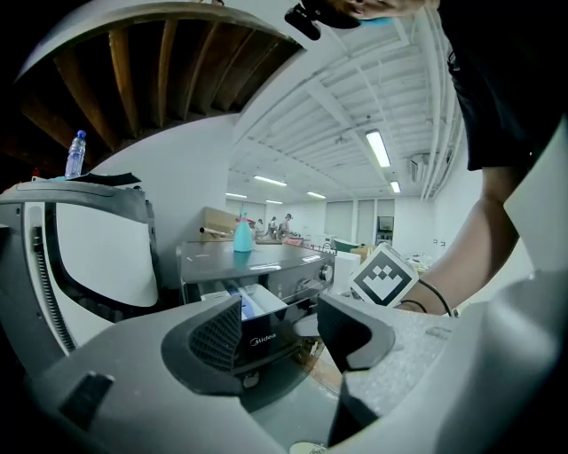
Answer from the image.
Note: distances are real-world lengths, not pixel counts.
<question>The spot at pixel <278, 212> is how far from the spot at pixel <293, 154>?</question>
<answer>9.8 feet.</answer>
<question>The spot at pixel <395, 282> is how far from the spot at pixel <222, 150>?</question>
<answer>6.9 feet.</answer>
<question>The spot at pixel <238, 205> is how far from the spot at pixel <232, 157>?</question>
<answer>8.6 feet.</answer>
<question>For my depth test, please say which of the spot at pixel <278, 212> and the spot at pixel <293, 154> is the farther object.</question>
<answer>The spot at pixel <278, 212>.</answer>
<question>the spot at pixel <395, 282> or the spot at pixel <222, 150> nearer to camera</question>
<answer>The spot at pixel <395, 282>.</answer>
